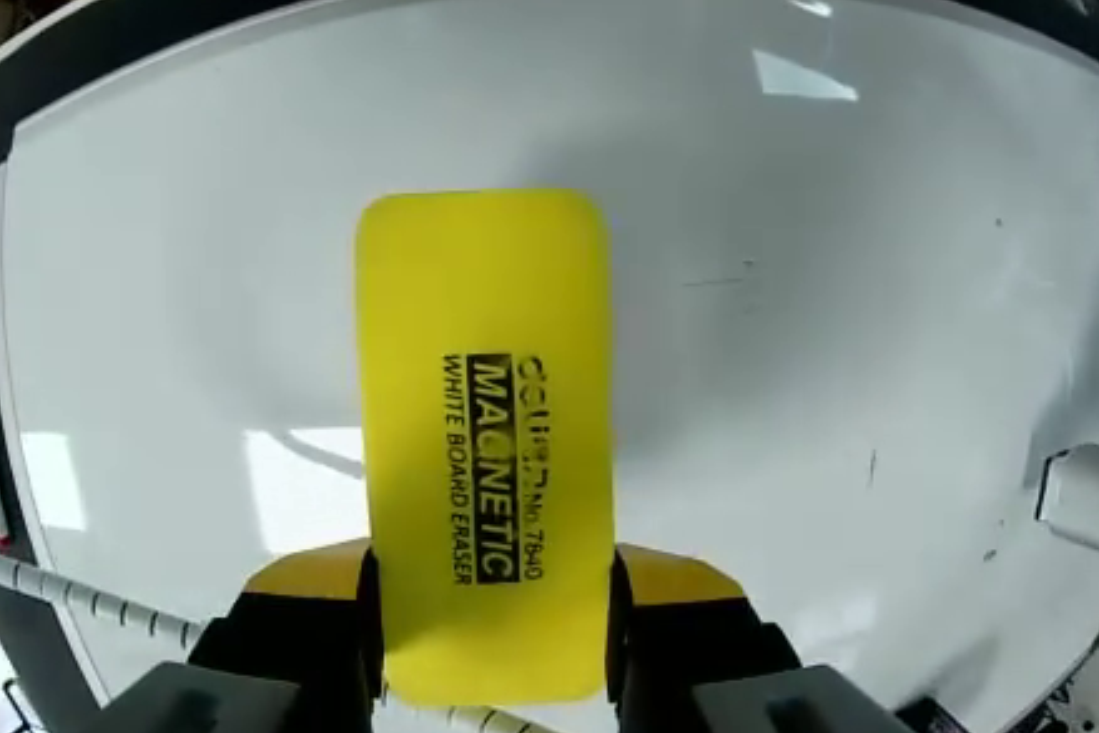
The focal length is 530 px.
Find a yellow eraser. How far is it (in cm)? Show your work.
Location: (485, 284)
Opposite edges: (366, 452), (610, 443)
Apparent span = √((610 − 366)² + (452 − 443)²) = 244 px
Physical span ≈ 4.3 cm
Depth = focal length × physical span / apparent span = 530 × 4.3 / 244 = 9.3 cm
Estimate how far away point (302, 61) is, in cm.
19.9
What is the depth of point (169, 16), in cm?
20.4
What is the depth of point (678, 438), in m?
0.193
